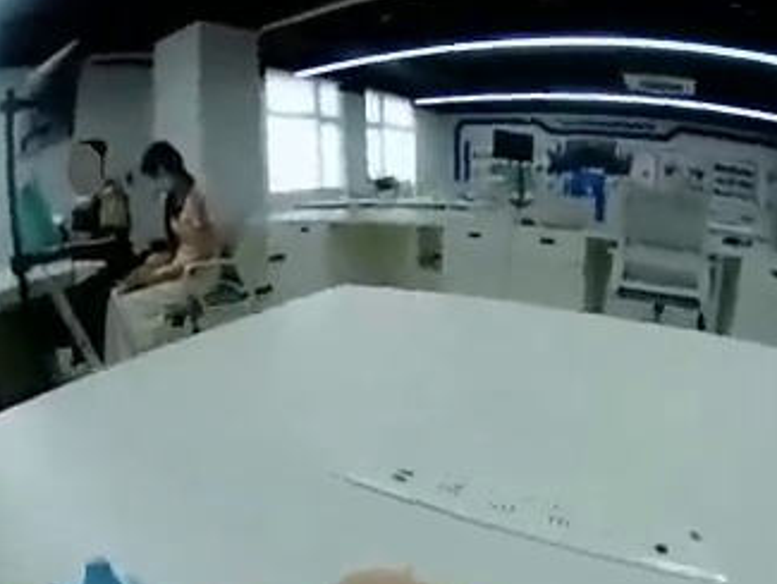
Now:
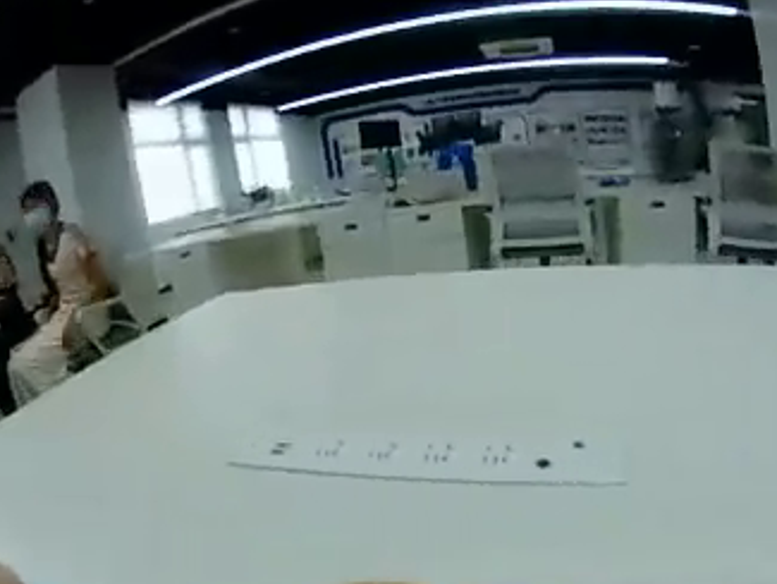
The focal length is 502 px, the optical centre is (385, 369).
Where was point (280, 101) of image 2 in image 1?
[418, 95]
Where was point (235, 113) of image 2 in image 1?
[372, 99]
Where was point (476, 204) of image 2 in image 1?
[601, 237]
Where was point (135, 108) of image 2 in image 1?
[272, 77]
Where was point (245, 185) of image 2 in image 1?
[371, 171]
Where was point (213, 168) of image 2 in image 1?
[343, 149]
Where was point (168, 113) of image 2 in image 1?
[305, 87]
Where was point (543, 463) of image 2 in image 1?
[661, 548]
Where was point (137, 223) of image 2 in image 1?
[259, 190]
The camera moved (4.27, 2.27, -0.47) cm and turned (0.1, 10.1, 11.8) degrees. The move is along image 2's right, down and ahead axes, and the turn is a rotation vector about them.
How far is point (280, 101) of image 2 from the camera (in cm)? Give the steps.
Match in image 1: (418, 95)
Lens distortion: too large to triangulate
Estimated depth: about 584.5 cm
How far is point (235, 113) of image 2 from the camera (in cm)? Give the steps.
Match in image 1: (372, 99)
Lens distortion: too large to triangulate
Estimated depth: about 566.7 cm
